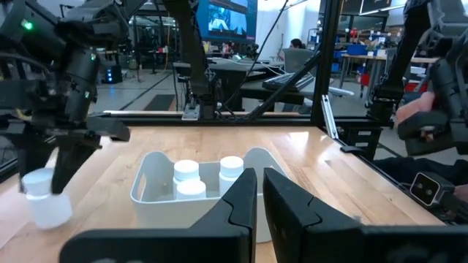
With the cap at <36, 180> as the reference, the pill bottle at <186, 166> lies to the right in the picture.
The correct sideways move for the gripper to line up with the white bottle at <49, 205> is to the left.
